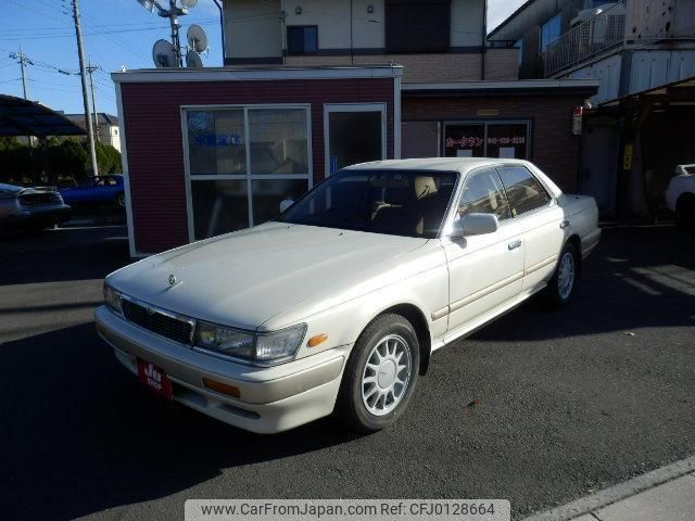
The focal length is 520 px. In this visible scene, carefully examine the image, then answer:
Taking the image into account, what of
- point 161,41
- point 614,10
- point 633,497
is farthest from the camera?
point 614,10

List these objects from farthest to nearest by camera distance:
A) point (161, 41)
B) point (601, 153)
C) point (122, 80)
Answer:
point (601, 153) > point (161, 41) > point (122, 80)

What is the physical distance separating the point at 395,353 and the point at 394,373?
122mm

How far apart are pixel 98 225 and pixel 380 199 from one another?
12.6 meters

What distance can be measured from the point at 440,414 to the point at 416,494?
2.75ft

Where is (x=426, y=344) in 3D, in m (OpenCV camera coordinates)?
(0.51, 0.54, 3.37)

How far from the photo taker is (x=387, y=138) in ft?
26.8

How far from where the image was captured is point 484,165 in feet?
13.9

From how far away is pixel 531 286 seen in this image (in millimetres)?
4551

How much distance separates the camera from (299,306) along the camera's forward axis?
8.54 ft

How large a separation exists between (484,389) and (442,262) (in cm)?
101

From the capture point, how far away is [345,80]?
8078 mm

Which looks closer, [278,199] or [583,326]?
[583,326]

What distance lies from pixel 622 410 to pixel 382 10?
17.4 m

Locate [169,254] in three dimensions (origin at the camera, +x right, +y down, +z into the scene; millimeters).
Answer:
(-1266, -43, 3709)

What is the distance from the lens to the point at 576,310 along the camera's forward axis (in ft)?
17.7

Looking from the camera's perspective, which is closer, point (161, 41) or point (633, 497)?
point (633, 497)

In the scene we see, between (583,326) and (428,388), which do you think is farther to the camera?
(583,326)

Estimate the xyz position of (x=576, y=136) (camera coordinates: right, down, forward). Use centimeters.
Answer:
(516, -281, 1175)

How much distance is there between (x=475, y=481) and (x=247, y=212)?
6.60 m

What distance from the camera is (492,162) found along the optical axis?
4.39 m

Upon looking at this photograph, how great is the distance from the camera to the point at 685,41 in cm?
1409

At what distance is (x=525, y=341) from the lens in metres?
4.54
